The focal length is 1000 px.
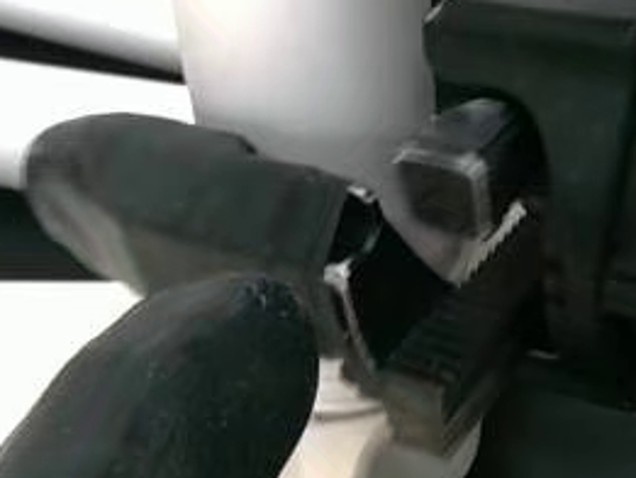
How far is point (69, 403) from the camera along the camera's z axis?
0.073 meters

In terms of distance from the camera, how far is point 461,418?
132 millimetres

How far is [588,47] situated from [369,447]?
76 millimetres

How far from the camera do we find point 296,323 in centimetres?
10.0

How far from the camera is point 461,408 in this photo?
0.131 metres

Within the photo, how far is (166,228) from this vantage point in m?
0.136

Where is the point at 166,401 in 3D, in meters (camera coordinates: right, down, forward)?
(-0.011, 0.012, 0.074)

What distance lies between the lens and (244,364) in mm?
87

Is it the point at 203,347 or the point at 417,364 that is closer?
the point at 203,347

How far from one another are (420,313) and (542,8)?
0.043 m

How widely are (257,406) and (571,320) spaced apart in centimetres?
5.3

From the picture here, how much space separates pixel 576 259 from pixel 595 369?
0.75 inches

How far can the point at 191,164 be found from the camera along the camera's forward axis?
0.138 metres

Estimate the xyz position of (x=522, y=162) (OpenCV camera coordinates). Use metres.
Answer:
(0.025, -0.010, 0.120)

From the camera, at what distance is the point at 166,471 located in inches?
2.75

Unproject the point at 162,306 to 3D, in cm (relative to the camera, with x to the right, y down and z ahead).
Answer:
(-1.3, 0.6, 8.9)

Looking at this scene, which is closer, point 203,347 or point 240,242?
point 203,347

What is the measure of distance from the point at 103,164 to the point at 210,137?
1.6 cm

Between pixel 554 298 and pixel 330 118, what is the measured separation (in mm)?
47

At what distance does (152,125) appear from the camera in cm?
14.9
